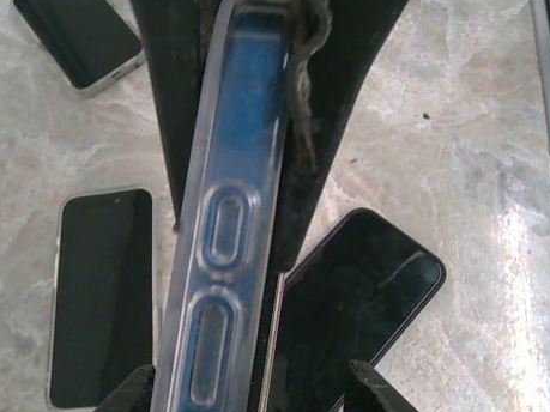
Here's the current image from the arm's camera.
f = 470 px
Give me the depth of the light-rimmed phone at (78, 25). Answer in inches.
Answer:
I'd say 16.1 in.
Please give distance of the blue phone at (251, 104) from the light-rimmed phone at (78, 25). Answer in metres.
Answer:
Roughly 0.417 m.
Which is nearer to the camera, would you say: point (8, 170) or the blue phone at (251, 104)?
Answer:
I'd say the blue phone at (251, 104).
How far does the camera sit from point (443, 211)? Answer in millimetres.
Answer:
320 mm.
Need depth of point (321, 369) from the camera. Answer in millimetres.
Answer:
Somewhere near 279 mm.
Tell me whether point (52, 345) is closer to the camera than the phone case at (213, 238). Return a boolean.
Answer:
false
